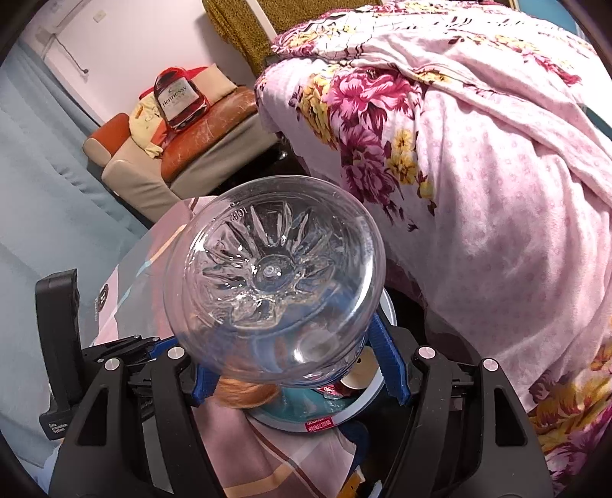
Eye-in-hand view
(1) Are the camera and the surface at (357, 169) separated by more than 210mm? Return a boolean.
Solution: True
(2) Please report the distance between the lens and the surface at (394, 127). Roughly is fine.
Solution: ~200mm.
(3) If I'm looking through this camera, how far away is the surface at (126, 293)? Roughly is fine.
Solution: ~399mm.
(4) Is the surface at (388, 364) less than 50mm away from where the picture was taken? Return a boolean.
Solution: False
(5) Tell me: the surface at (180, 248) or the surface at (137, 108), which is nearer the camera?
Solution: The surface at (180, 248).
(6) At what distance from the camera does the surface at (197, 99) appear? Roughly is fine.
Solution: ~1063mm.
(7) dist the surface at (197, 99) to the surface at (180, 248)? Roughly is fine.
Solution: ~1401mm.
